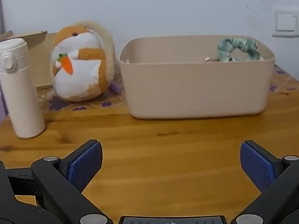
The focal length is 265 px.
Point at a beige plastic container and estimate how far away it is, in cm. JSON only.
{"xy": [197, 90], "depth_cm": 45.9}
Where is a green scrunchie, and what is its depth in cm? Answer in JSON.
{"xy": [238, 49], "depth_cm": 48.8}
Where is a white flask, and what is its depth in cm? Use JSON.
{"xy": [19, 90], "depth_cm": 40.3}
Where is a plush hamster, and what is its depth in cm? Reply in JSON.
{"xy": [82, 69], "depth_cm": 52.7}
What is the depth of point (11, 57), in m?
0.374
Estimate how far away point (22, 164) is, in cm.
36.9
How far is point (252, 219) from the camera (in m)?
0.061
